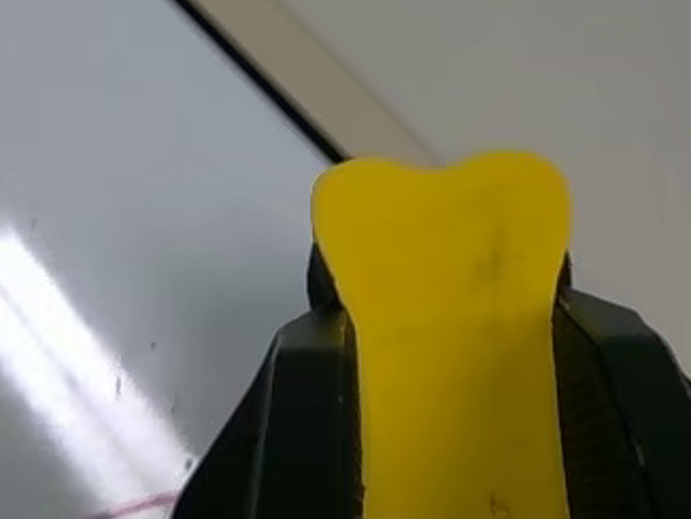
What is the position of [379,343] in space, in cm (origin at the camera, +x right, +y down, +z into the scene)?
(0.4, 0.9, 9.2)

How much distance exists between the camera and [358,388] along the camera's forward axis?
8.4 centimetres

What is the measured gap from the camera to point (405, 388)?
3.50 inches

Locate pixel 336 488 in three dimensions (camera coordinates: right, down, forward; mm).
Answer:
(-1, 17, 64)

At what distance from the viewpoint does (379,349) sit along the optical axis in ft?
0.302

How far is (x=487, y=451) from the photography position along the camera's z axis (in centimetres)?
8.6

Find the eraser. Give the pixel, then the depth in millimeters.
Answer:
(456, 356), 92 millimeters

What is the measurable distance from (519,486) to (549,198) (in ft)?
0.123

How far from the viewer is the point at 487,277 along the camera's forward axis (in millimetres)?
99

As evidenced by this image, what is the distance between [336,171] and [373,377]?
3.2 cm

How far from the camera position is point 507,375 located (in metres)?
0.091

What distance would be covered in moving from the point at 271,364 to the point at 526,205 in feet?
0.132

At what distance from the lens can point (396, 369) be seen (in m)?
0.091

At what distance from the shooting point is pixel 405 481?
0.083 m
